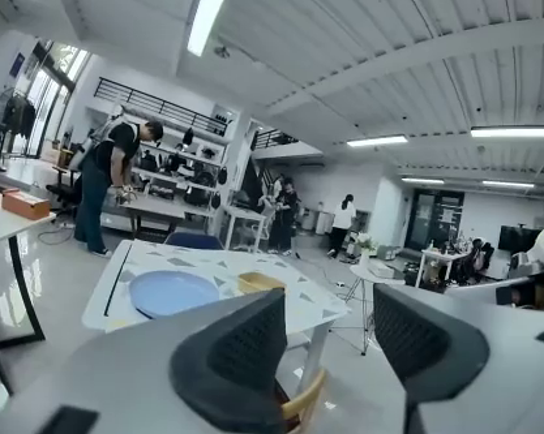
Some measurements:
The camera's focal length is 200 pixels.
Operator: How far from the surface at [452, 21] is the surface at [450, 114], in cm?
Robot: 156.8 cm
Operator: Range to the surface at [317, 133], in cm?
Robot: 428.6 cm
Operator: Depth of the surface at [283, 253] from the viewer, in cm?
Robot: 393.2 cm
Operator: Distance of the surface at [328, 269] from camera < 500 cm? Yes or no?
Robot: yes
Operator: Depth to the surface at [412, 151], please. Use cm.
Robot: 341.1 cm
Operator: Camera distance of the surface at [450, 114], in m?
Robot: 1.784 m
